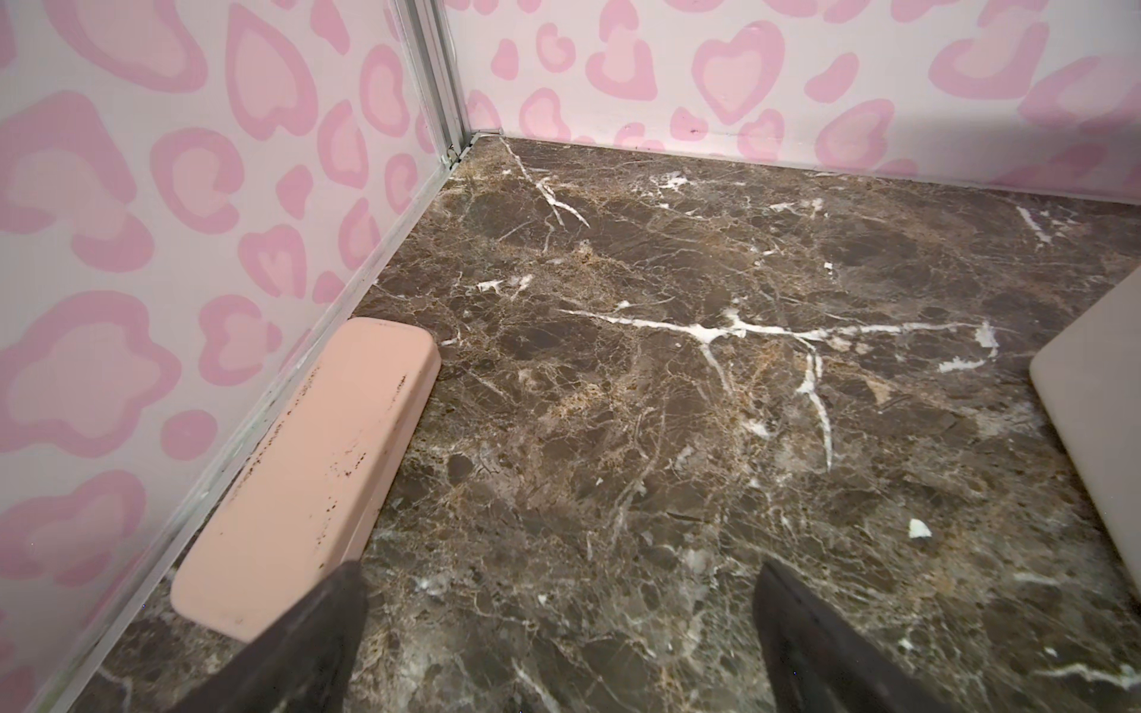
Do you know how wide the pink case is?
A: 15 millimetres
B: 73 millimetres
C: 33 millimetres
D: 7 millimetres
B
